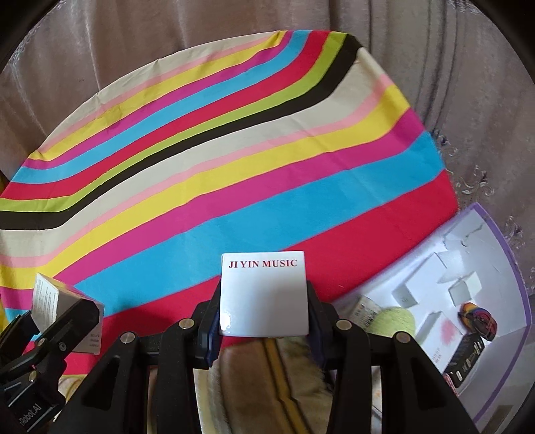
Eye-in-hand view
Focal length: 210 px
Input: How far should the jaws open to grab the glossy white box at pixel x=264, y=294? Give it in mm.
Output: 39 millimeters.
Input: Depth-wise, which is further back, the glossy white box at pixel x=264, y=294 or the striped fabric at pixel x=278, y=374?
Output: The striped fabric.
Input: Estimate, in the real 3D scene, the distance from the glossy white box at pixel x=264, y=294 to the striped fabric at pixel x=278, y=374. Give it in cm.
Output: 7.9 centimeters.
